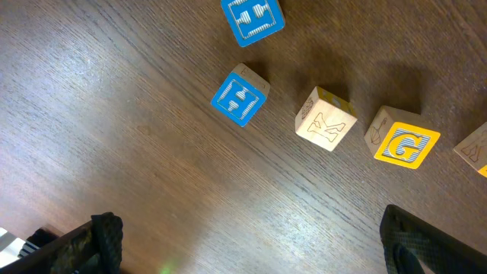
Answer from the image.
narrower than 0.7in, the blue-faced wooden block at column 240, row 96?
no

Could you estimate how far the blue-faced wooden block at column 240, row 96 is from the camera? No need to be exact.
17cm

